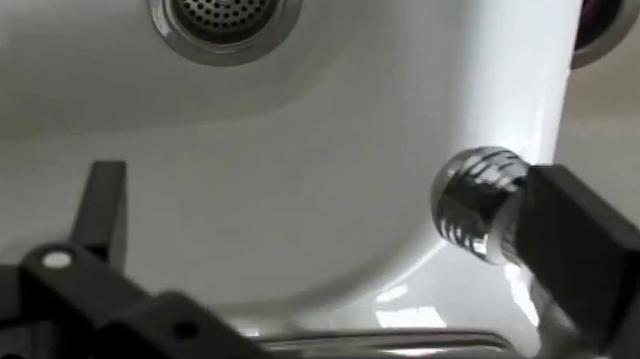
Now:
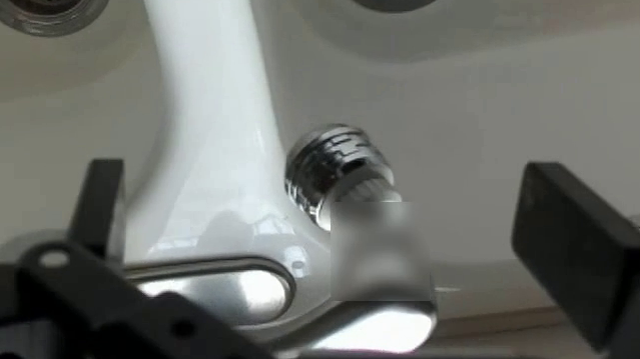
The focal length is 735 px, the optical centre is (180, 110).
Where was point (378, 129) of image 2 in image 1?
hidden
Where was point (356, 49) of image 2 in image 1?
hidden
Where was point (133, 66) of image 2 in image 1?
[298, 105]
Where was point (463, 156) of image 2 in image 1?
hidden
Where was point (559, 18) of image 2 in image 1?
out of view
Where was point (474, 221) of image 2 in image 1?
out of view
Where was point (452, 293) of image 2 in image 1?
out of view
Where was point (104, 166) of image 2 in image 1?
on the gripper
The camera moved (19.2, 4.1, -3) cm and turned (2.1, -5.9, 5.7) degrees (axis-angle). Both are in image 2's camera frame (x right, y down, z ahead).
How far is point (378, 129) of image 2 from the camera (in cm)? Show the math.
Same point in image 1: hidden, so can't triangulate
Estimated depth ≈ 60.4 cm
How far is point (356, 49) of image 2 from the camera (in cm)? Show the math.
Same point in image 1: hidden, so can't triangulate
Estimated depth ≈ 65.6 cm
